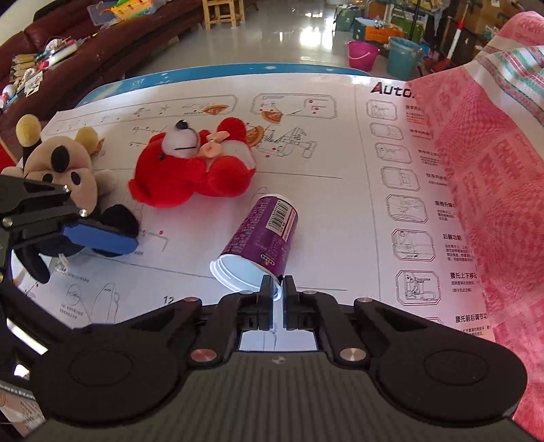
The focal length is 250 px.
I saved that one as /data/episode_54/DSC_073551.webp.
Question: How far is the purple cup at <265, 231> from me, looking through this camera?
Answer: 149 mm

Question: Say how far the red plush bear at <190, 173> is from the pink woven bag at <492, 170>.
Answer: 217 mm

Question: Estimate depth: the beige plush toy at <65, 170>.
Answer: 154 mm

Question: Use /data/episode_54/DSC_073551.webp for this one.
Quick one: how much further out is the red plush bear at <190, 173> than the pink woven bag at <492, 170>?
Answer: 69 mm

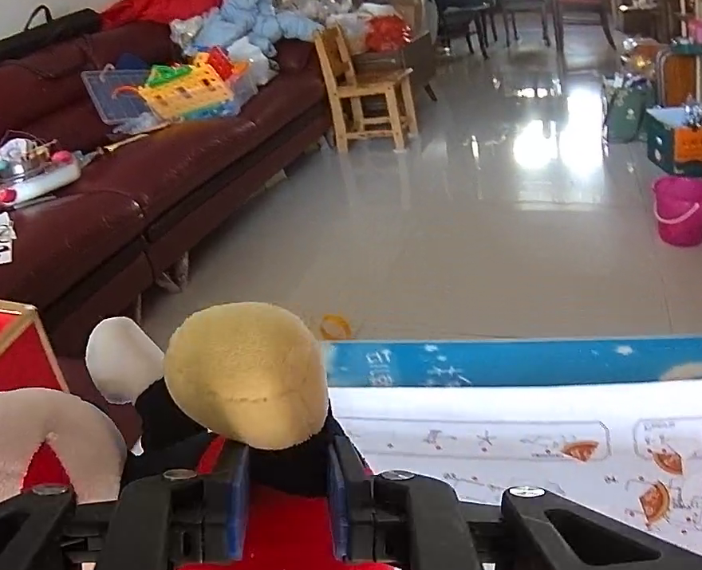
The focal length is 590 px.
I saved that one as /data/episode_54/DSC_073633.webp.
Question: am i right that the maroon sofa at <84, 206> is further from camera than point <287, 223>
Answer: no

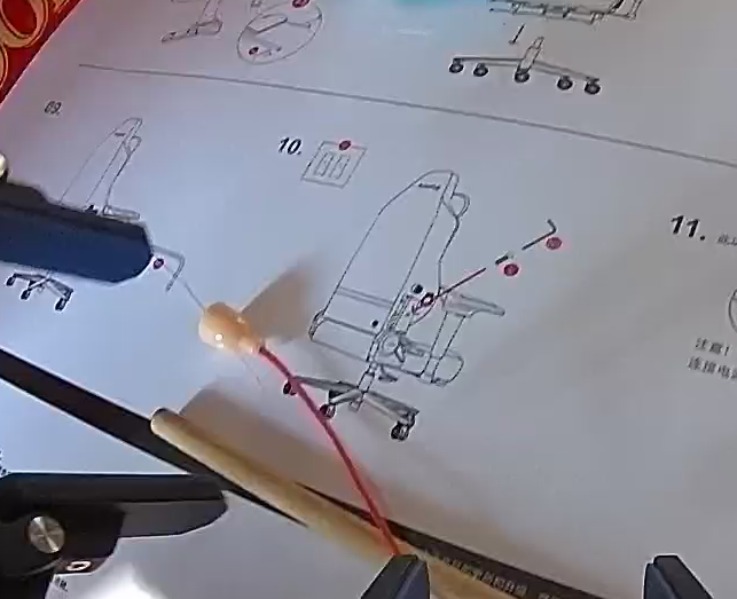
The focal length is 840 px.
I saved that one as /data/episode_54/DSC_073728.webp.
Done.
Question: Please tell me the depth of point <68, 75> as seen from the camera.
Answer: 365 mm

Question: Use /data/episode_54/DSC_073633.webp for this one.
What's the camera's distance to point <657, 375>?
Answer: 525 mm

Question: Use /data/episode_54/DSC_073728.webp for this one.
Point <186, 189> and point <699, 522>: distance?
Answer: 202 mm

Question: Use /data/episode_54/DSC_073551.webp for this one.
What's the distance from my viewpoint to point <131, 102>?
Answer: 337 mm

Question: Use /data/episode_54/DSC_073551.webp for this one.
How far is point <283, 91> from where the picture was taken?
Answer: 315 mm

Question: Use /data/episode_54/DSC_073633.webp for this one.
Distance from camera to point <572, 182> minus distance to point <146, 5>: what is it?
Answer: -347 mm

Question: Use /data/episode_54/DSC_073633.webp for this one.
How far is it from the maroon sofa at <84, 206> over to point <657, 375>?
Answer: 1460 mm

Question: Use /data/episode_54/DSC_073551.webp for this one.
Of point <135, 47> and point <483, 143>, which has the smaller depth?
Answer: point <483, 143>

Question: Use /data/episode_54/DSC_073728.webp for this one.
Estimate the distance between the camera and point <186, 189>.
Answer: 296 mm

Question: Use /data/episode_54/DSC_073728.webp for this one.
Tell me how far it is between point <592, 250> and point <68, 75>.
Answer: 258 mm

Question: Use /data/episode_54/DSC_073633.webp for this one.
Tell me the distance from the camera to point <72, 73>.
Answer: 2102 mm

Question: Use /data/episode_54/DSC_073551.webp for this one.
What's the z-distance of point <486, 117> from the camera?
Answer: 128 mm

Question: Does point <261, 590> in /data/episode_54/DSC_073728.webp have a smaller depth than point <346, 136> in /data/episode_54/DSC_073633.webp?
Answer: yes

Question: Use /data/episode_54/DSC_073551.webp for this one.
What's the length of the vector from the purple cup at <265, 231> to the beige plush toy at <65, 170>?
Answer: 180 mm

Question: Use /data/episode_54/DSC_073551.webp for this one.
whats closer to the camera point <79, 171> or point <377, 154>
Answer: point <79, 171>

